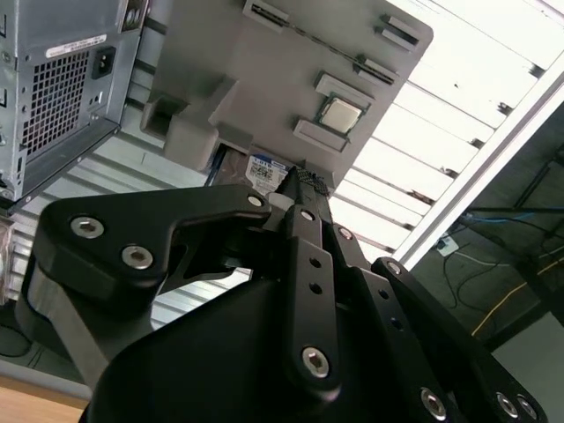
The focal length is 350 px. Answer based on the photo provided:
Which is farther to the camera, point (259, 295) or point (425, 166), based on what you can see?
point (425, 166)

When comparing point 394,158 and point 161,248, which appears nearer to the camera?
point 161,248

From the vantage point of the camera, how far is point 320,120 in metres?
0.347

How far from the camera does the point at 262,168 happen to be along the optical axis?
330mm

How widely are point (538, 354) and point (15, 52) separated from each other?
2.029 m

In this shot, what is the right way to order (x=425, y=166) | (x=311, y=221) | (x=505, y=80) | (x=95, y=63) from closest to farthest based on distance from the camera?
(x=311, y=221), (x=95, y=63), (x=505, y=80), (x=425, y=166)

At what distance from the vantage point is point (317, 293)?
83 mm

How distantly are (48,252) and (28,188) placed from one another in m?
0.216

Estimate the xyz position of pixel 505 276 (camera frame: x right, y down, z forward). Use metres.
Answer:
(0.980, 0.289, 1.508)

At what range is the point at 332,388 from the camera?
0.198ft

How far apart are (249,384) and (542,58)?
395mm

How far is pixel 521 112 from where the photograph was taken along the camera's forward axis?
0.345 m

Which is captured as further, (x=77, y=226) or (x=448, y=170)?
(x=448, y=170)

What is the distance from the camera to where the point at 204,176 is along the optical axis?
1.308ft

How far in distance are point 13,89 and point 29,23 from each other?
0.035 metres

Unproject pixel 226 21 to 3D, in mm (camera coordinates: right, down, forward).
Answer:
(-47, -167, 307)

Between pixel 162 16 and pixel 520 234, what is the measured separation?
1505 millimetres

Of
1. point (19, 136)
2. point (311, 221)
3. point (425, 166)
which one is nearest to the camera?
point (311, 221)

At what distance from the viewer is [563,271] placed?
1422 mm

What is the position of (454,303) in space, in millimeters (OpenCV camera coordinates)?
(807, 435, 1612)

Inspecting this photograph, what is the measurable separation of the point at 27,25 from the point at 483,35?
13.54 inches

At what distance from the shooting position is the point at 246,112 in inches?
13.74

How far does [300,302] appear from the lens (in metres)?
0.076
